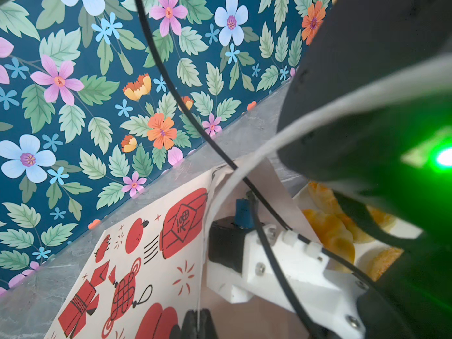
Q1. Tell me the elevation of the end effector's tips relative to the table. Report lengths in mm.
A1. 207

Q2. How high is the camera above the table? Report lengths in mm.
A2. 304

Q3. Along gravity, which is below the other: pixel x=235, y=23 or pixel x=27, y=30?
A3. pixel x=235, y=23

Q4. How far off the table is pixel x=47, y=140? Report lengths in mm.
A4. 177

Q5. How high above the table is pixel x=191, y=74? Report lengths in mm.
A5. 131

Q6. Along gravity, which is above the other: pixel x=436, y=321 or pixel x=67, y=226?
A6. pixel x=436, y=321

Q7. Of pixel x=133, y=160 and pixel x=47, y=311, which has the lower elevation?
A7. pixel x=47, y=311

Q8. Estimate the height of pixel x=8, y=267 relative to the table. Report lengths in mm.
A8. 22

